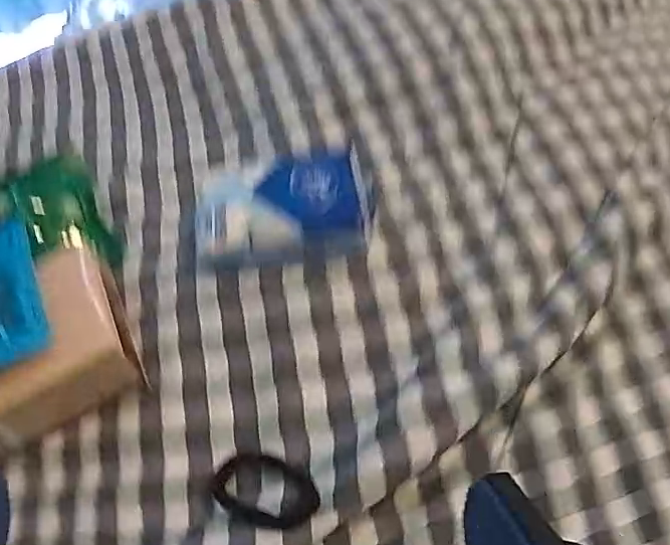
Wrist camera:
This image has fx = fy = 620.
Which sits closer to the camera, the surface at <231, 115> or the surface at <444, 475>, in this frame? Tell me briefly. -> Closer: the surface at <444, 475>
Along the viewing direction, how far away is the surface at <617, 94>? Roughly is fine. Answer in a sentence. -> Its depth is about 301 mm.
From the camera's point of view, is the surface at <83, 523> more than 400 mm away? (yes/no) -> no
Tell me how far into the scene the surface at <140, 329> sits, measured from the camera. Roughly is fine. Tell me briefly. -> 254 mm, roughly.
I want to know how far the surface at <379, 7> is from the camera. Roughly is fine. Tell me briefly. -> 342 mm from the camera.
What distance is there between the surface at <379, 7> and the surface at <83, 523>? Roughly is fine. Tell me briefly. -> Around 311 mm, point to point.
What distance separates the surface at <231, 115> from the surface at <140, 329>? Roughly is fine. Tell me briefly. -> Straight line: 139 mm.
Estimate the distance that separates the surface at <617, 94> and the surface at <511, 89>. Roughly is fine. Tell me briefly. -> Roughly 60 mm.
